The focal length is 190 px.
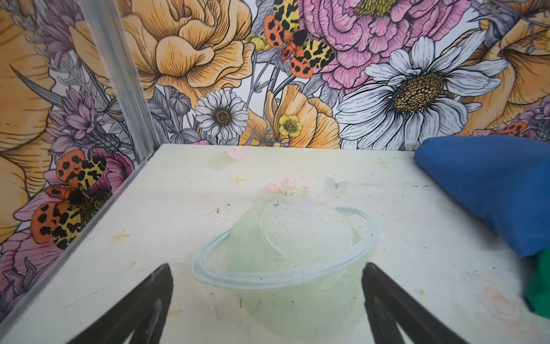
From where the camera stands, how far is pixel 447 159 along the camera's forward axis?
364 mm

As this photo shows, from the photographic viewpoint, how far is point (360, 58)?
0.399 meters

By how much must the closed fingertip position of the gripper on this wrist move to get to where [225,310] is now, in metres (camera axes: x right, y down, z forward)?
(-0.047, 0.096, 0.118)

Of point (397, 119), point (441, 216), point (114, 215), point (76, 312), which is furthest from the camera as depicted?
point (397, 119)

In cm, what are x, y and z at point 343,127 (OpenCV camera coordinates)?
(18.4, -9.2, 47.8)

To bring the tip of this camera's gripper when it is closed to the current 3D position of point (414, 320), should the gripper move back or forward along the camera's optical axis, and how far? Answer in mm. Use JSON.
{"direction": "back", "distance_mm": 31}

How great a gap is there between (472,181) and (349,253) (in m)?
0.242

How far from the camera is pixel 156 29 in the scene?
0.375 metres

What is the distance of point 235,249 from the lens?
0.268 meters

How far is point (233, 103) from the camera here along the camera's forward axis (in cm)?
45.3

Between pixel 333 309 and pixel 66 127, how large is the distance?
1.478 ft

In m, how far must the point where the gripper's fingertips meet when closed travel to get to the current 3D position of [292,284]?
0.168

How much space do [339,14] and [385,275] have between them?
0.423m

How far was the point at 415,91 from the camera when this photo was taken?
0.431m

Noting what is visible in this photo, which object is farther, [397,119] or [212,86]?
[397,119]

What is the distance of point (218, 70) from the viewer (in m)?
0.415

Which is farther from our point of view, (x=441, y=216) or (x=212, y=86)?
(x=212, y=86)

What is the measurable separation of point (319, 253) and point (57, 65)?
1.513 feet

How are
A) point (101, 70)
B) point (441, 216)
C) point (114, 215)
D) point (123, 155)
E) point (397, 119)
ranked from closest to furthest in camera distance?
1. point (114, 215)
2. point (441, 216)
3. point (101, 70)
4. point (123, 155)
5. point (397, 119)

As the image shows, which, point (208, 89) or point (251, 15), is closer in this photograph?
point (251, 15)

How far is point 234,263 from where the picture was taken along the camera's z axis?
253mm

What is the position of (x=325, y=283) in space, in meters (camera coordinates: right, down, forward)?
(0.069, 0.136, 0.238)

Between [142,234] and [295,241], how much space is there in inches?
8.73

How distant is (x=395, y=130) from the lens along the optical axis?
0.482 metres

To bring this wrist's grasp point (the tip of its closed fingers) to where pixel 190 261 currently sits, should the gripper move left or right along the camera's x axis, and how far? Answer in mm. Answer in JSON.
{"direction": "left", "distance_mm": 102}

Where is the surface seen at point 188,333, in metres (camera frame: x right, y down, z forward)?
(-0.082, 0.158, 0.196)

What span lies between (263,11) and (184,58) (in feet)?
0.597
